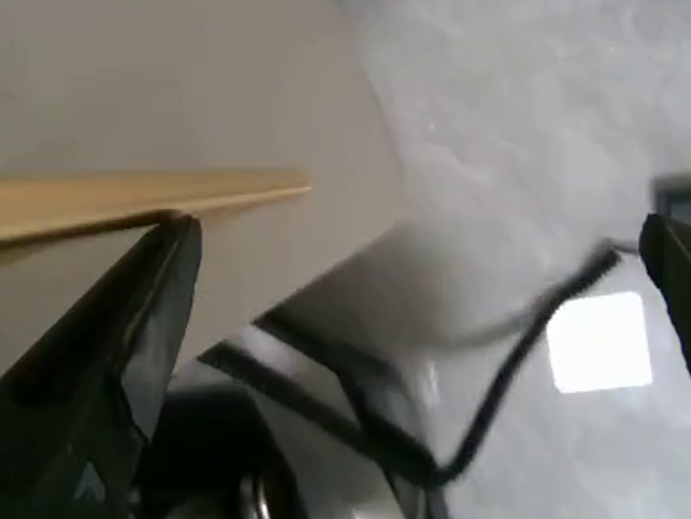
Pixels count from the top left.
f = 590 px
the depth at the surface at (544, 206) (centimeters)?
About 74.3cm from the camera.

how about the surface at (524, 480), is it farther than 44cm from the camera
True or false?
true

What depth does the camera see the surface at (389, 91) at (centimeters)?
About 76.6cm.

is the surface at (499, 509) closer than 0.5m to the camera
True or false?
false

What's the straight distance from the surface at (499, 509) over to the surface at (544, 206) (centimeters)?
That's roughly 43.8cm.

